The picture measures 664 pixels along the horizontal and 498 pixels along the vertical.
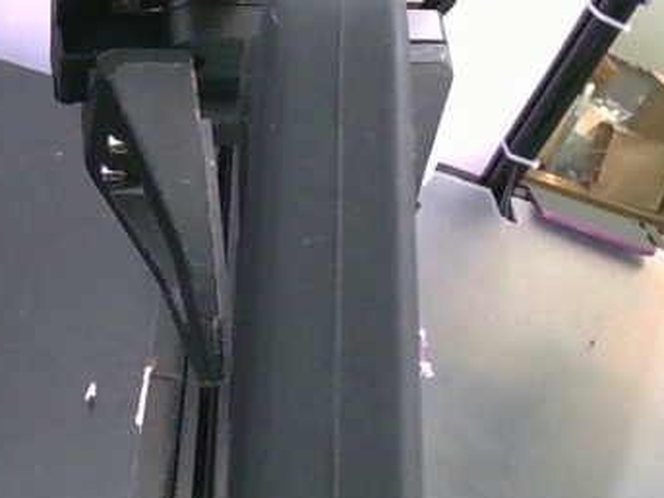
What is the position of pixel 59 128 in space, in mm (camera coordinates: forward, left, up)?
(604, 218, 96)

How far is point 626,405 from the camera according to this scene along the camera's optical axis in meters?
0.624

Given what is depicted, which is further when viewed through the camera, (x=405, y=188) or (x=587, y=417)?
(x=587, y=417)

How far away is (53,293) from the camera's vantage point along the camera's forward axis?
0.469 m

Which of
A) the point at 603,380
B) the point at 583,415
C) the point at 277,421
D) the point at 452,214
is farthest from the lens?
the point at 452,214

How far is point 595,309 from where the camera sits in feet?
2.388

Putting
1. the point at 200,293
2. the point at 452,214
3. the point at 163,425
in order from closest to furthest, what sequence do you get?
the point at 200,293, the point at 163,425, the point at 452,214

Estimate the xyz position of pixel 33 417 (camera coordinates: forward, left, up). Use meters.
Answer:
(0.397, 0.158, -0.089)

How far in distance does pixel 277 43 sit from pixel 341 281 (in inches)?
1.08

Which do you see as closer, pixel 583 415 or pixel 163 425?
pixel 163 425

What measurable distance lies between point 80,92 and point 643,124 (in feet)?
10.355

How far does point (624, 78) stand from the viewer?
9.638 ft

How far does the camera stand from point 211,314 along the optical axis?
0.585ft

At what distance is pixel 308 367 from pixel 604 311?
0.720 metres

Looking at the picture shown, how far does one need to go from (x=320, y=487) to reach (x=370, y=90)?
4.0cm

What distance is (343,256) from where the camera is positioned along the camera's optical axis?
0.070 m

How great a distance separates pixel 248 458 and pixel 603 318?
2.320 ft

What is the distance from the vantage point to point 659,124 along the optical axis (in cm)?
304.0

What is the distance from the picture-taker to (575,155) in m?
3.106

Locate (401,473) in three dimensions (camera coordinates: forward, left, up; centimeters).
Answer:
(6.3, -0.6, -1.9)

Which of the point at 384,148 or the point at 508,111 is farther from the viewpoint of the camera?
the point at 508,111

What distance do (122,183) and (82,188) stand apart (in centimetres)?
38.1

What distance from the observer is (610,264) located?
811 mm
